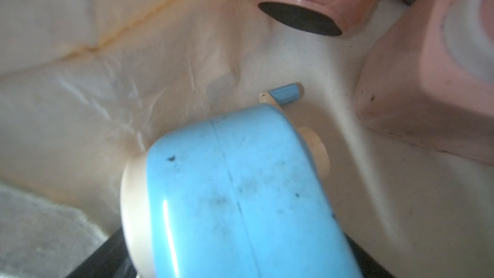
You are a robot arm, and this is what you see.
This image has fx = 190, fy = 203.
Lining up the fingers on the blue sharpener at pixel (x=245, y=203) means moving them 0.006 m to the right and 0.042 m up.
